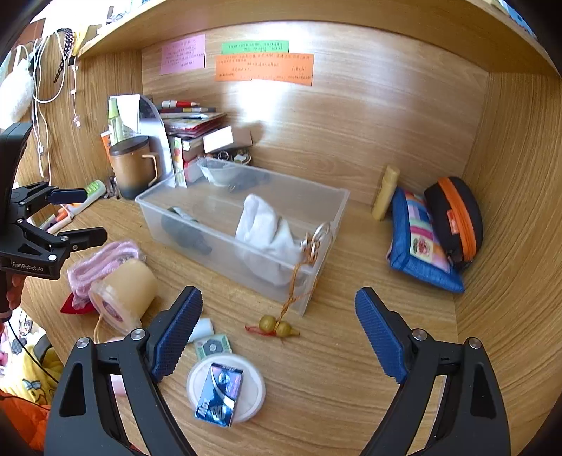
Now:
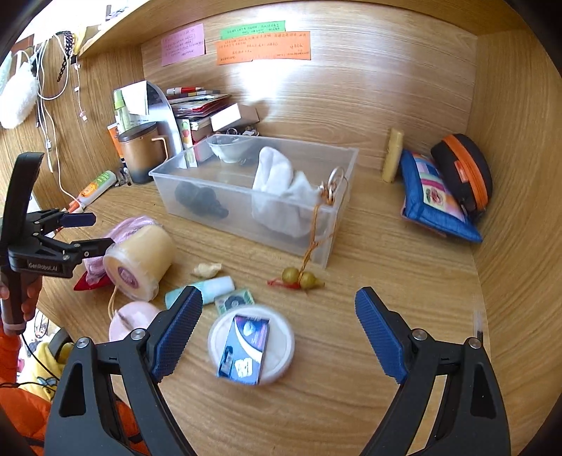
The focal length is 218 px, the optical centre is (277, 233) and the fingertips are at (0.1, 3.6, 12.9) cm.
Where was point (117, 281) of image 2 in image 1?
[102, 311]
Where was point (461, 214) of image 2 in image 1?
[447, 265]
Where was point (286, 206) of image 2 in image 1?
[267, 259]
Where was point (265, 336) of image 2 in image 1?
[238, 386]
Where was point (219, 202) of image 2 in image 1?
[204, 238]
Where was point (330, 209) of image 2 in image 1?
[310, 270]
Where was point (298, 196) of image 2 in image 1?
[279, 253]
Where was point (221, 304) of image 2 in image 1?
[199, 346]
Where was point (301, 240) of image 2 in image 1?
[281, 288]
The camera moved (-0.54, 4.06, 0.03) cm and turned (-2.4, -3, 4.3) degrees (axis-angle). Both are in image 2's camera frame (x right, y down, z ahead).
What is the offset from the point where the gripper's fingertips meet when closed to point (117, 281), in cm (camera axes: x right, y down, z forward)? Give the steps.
Match in image 1: (102, 311)
Lens distortion: too large to triangulate
Depth ~ 18.0 cm
Right of the camera ~ -16.9 cm
Down from the camera ~ 5.1 cm
Offset = (right, down, depth) - fingertips = (-16.9, 5.1, 18.0) - (0.1, 3.6, 12.9) = (-17.0, 1.5, 5.1) cm
Between the fingers? no
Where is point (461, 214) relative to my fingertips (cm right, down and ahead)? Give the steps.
Match in image 1: (447, 265)
Lens distortion: too large to triangulate
Depth ~ 21.3 cm
Right of the camera ~ 24.8 cm
Down from the camera ~ -2.5 cm
Offset = (right, down, depth) - fingertips = (24.8, -2.5, 21.3) - (0.1, 3.6, 12.9) = (24.7, -6.1, 8.4) cm
Between the fingers? no
